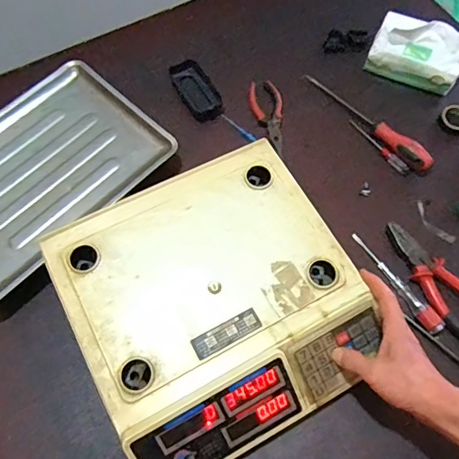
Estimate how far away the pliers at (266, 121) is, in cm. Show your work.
Opposite edges: (251, 81), (282, 157)
Real span parallel to the image plane ≈ 13.0 cm
Span in pixels = √((282 - 251)² + (157 - 81)²) = 82 px
Focal length ≈ 450 px
Depth = focal length × real span / span in pixels = 450 × 13.0 / 82 = 71.3 cm
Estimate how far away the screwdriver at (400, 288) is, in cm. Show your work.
Opposite edges: (353, 233), (440, 331)
Real span parallel to the image plane ≈ 17.5 cm
Span in pixels = √((440 - 353)² + (331 - 233)²) = 131 px
Depth = focal length × real span / span in pixels = 450 × 17.5 / 131 = 60.1 cm
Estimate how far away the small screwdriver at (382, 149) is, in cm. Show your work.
Opposite edges: (349, 120), (409, 171)
Real span parallel to the image plane ≈ 12.2 cm
Span in pixels = √((409 - 349)² + (171 - 120)²) = 79 px
Depth = focal length × real span / span in pixels = 450 × 12.2 / 79 = 69.5 cm
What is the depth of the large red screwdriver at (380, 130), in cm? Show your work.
Opposite edges: (306, 74), (424, 171)
Real span parallel to the image plane ≈ 23.9 cm
Span in pixels = √((424 - 306)² + (171 - 74)²) = 153 px
Depth = focal length × real span / span in pixels = 450 × 23.9 / 153 = 70.3 cm
